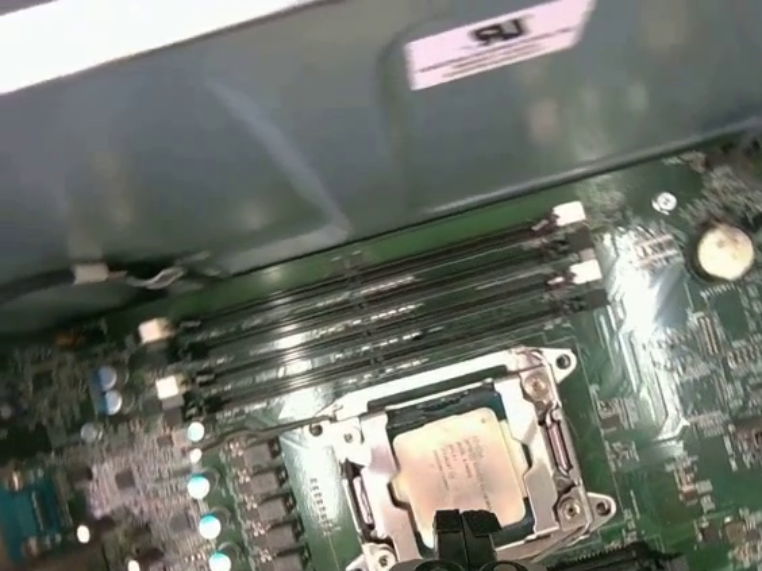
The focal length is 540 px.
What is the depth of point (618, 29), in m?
0.094
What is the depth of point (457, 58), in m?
0.090
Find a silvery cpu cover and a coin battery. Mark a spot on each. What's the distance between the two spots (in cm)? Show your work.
Silvery cpu cover: pixel (554, 446), depth ≈ 19.1 cm
Coin battery: pixel (720, 247), depth ≈ 19.1 cm
Difference in the image plane ≈ 9.3 cm
Depth difference = 19.1 - 19.1 = 0.0 cm
Straight-line distance = √(difference in the image plane² + depth difference²) = √(9.3² + 0.0²) = 9.3 cm
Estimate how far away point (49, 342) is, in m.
0.196
